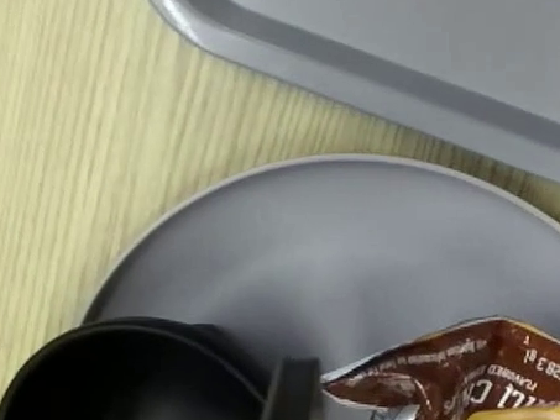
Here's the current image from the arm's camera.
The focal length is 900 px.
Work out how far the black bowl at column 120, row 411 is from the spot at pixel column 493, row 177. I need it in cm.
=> 17.6 cm.
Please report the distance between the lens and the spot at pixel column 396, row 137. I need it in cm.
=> 34.8 cm.
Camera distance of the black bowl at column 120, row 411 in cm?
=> 37.1 cm.
